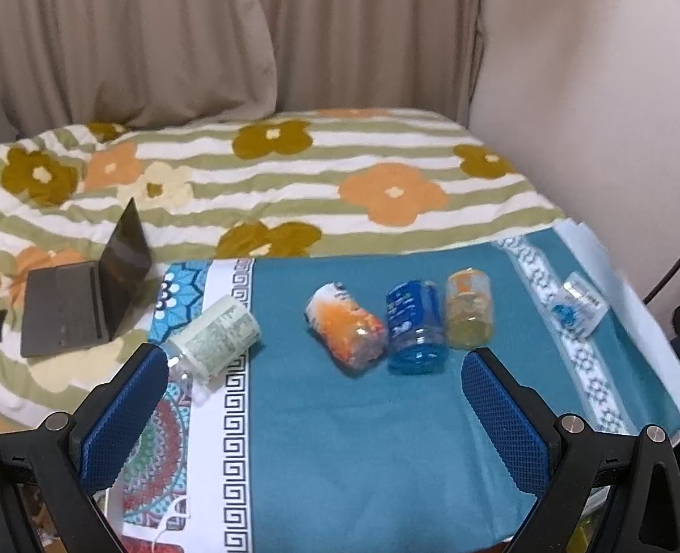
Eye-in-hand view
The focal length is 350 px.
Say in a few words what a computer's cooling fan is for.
Keeping components from overheating
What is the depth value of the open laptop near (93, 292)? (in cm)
Roughly 65.9 cm from the viewpoint.
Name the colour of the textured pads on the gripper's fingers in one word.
Blue
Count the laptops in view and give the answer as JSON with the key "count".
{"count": 1}
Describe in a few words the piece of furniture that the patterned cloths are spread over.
A bed
